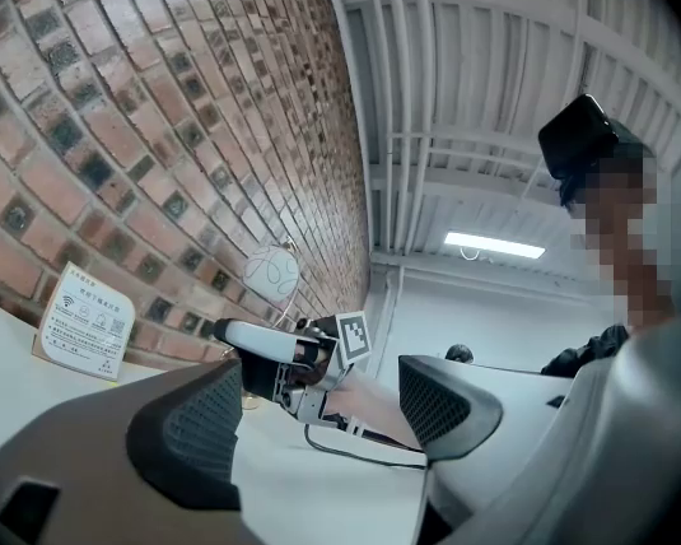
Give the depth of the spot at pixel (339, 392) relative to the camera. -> about 238 mm
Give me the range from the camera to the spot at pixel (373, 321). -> about 3138 mm
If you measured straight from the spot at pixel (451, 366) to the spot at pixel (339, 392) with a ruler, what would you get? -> about 208 mm
